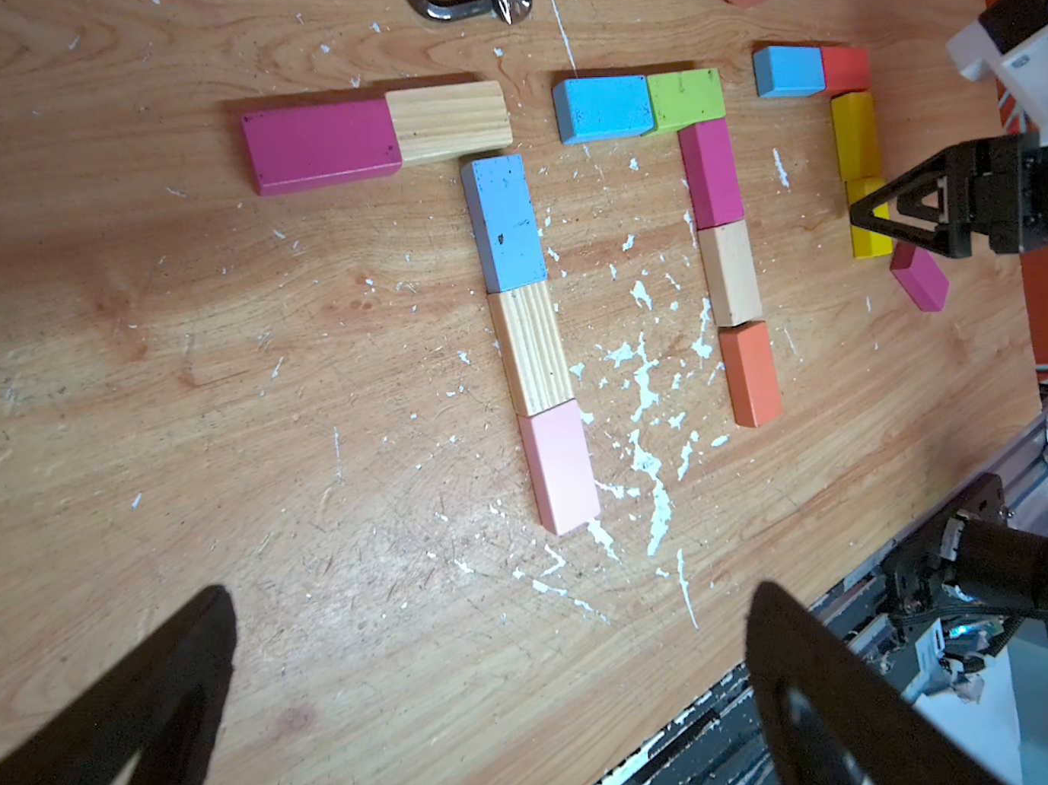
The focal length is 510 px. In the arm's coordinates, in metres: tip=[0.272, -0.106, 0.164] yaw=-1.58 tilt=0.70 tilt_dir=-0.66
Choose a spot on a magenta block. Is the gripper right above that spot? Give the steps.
Magenta block: at (327, 143)
Going straight down, the gripper lands at: (339, 464)
Offset right in the image ≈ -0.010 m
Offset up in the image ≈ 0.127 m
Image right, in the arm's axes = (cos(yaw), sin(yaw)) = (cos(-1.58), sin(-1.58)) = (-0.009, -1.000)
Image up, in the arm's axes = (-sin(yaw), cos(yaw)) = (1.000, -0.009)
Move = offset right · image right + offset up · image up = -0.010 · (-0.009, -1.000) + 0.127 · (1.000, -0.009) = (0.127, 0.009) m
Goal = tip + move = (0.272, -0.106) + (0.127, 0.009) = (0.399, -0.097) m
Distance to move = √(0.127² + 0.009²) = 0.127 m
Lined up (within 0.02 m)? 0.127 ≥ 0.02, so no
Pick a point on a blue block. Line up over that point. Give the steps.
Blue block: at (495, 185)
Going straight down, the gripper lands at: (339, 464)
Offset right in the image ≈ 0.068 m
Offset up in the image ≈ 0.122 m
Image right, in the arm's axes = (cos(yaw), sin(yaw)) = (cos(-1.58), sin(-1.58)) = (-0.009, -1.000)
Image up, in the arm's axes = (-sin(yaw), cos(yaw)) = (1.000, -0.009)
Move = offset right · image right + offset up · image up = 0.068 · (-0.009, -1.000) + 0.122 · (1.000, -0.009) = (0.121, -0.069) m
Goal = tip + move = (0.272, -0.106) + (0.121, -0.069) = (0.393, -0.175) m
Distance to move = √(0.121² + (-0.069)²) = 0.139 m
Already lined up (within 0.02 m)? 0.139 ≥ 0.02, so no
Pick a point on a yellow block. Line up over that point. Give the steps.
Yellow block: at (855, 131)
Going straight down, the gripper lands at: (339, 464)
Offset right in the image ≈ 0.376 m
Offset up in the image ≈ 0.204 m
Image right, in the arm's axes = (cos(yaw), sin(yaw)) = (cos(-1.58), sin(-1.58)) = (-0.009, -1.000)
Image up, in the arm's axes = (-sin(yaw), cos(yaw)) = (1.000, -0.009)
Move = offset right · image right + offset up · image up = 0.376 · (-0.009, -1.000) + 0.204 · (1.000, -0.009) = (0.201, -0.378) m
Goal = tip + move = (0.272, -0.106) + (0.201, -0.378) = (0.473, -0.484) m
Distance to move = √(0.201² + (-0.378)²) = 0.428 m
Already lined up (within 0.02 m)? 0.428 ≥ 0.02, so no
